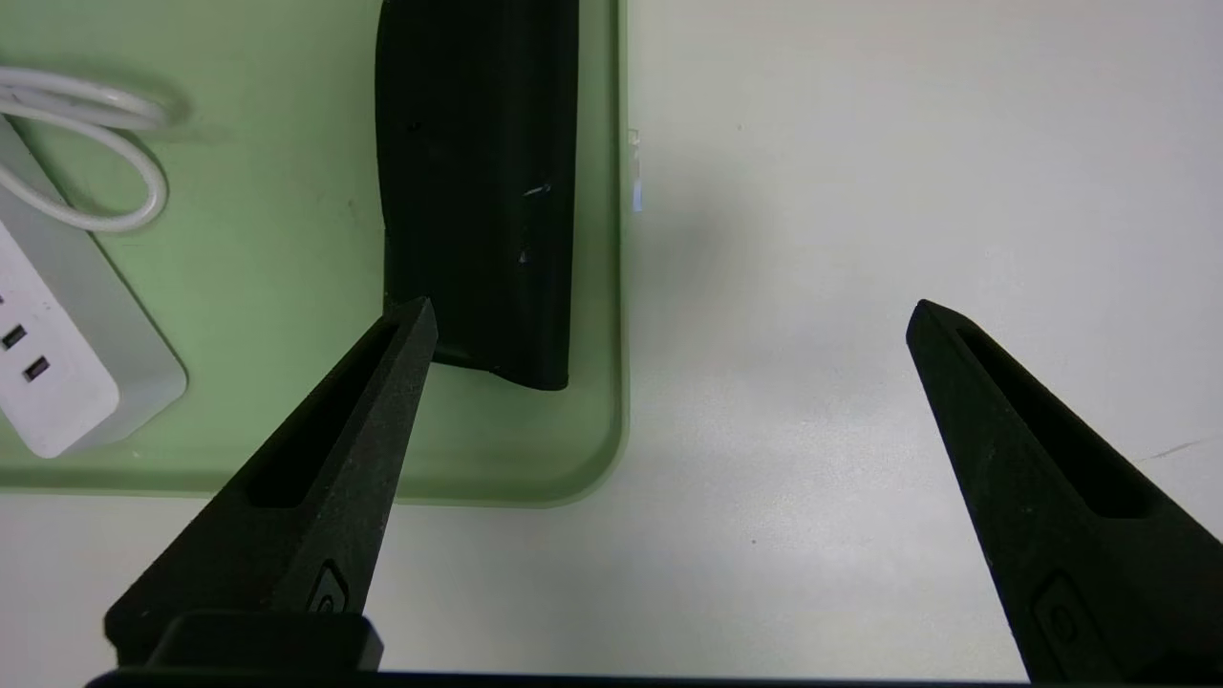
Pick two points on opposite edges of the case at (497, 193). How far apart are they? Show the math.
True size ≈ 6.4 cm
Opposite edges: (381, 191), (574, 195)
Apparent size = √((574 − 381)² + (195 − 191)²) = 193 px
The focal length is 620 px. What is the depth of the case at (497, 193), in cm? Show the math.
Depth = focal length × true size ÷ apparent size = 620 × 6.4 ÷ 193 = 20.6 cm
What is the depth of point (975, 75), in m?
0.216
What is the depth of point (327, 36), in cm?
23.2
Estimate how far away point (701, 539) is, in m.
0.243
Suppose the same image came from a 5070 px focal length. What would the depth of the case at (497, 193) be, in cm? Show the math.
Depth = focal length × true size ÷ apparent size = 5070 × 6.4 ÷ 193 = 168.1 cm
